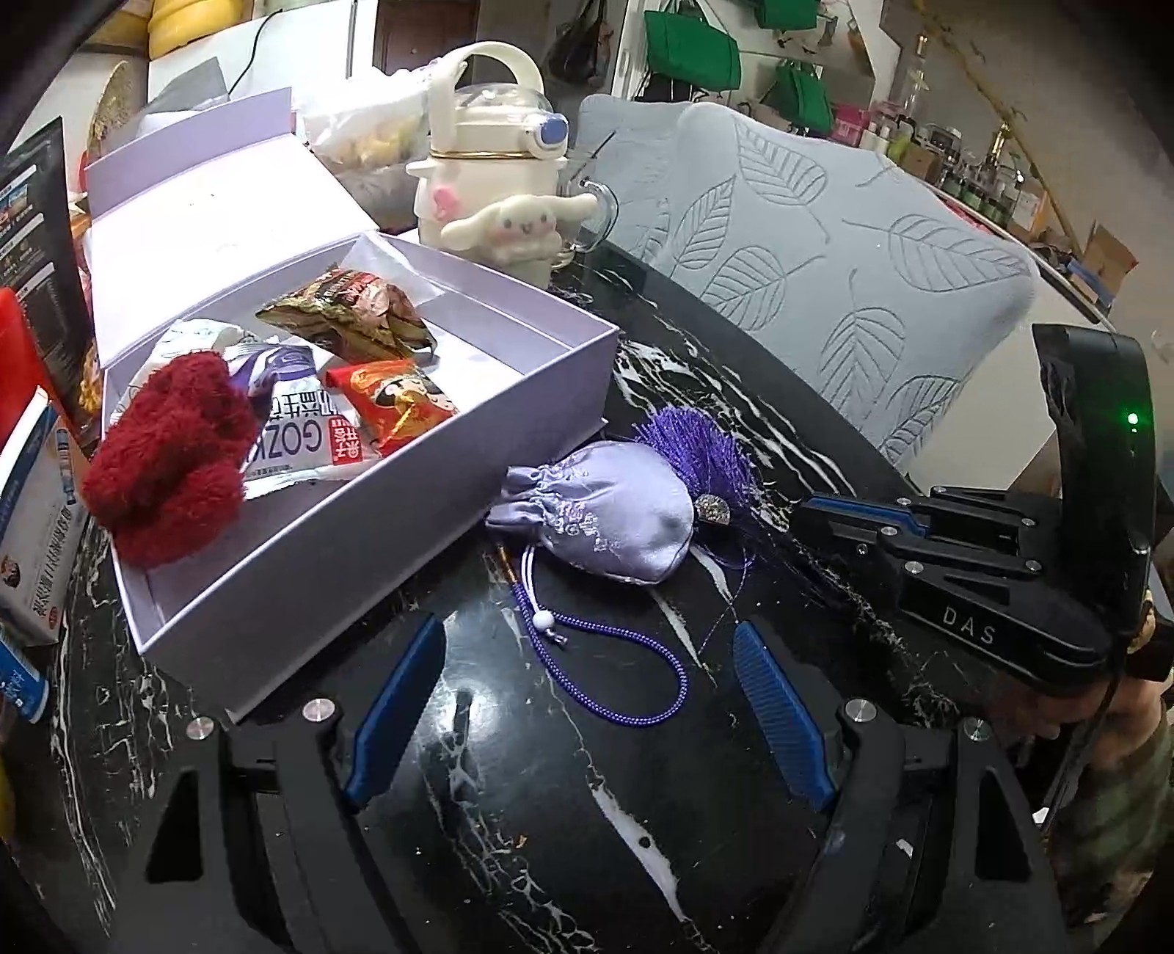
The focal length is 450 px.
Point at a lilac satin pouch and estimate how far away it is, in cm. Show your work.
Pixel: (613, 511)
Edges: (523, 467), (689, 540)
Size in the image = √((689 − 523)² + (540 − 467)²) = 181 px
Real size ≈ 6.8 cm
Distance = focal length × real size ÷ size in the image = 450 × 6.8 ÷ 181 = 16.9 cm
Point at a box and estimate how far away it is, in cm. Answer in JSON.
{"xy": [234, 617], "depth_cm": 9.8}
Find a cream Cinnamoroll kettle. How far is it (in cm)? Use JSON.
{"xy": [491, 203], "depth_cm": 21.6}
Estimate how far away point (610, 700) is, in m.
0.145
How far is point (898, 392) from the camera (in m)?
0.335
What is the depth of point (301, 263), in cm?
22.9
